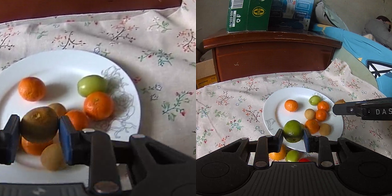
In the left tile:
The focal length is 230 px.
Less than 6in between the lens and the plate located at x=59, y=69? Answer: no
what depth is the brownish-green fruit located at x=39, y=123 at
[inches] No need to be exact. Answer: 5
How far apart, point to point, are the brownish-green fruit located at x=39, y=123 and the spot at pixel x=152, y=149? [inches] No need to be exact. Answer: 3
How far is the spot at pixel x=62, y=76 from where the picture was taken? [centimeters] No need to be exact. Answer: 31
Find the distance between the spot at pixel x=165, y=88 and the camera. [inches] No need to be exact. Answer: 11
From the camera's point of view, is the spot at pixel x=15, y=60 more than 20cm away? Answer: yes
